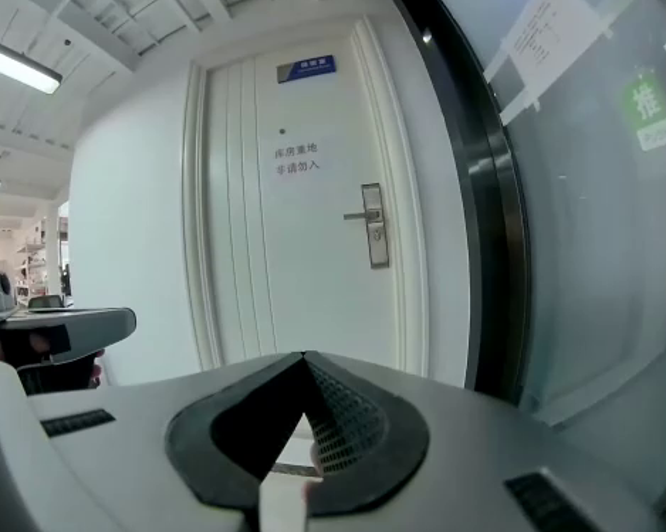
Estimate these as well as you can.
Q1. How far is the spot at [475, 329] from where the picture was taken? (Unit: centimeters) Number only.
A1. 75.7

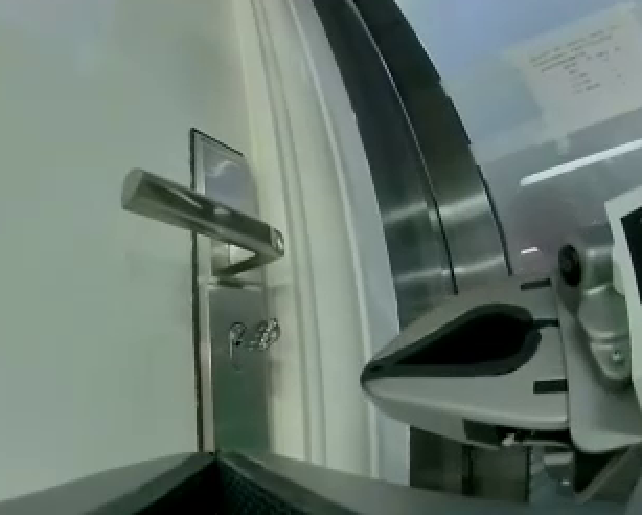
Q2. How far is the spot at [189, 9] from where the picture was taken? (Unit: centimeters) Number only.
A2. 34.1

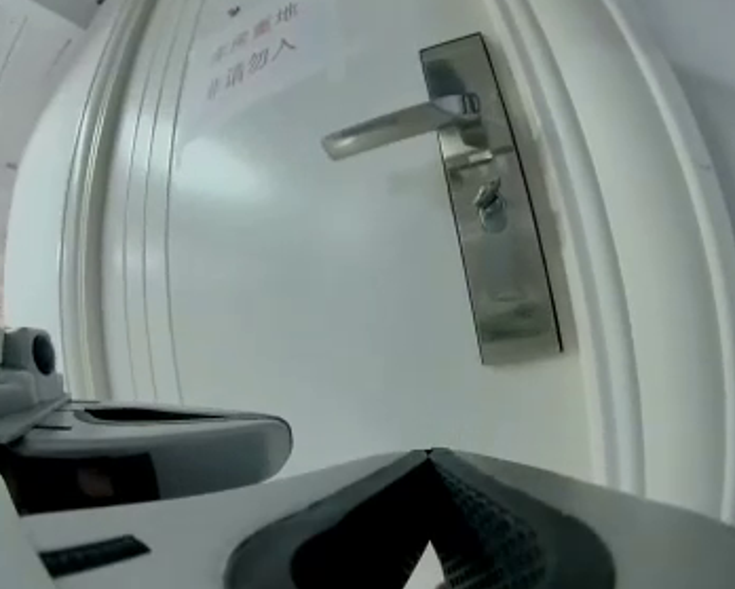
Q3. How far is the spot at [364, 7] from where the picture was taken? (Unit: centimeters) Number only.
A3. 33.3

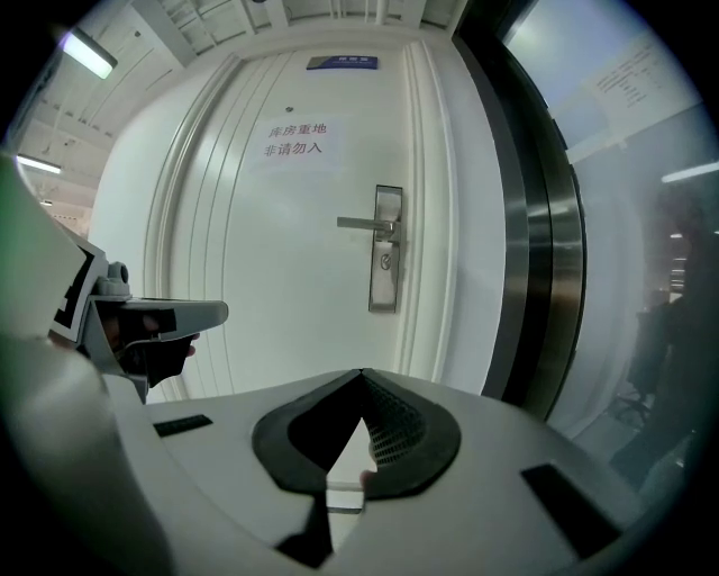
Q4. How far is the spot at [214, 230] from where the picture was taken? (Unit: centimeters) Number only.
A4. 41.1

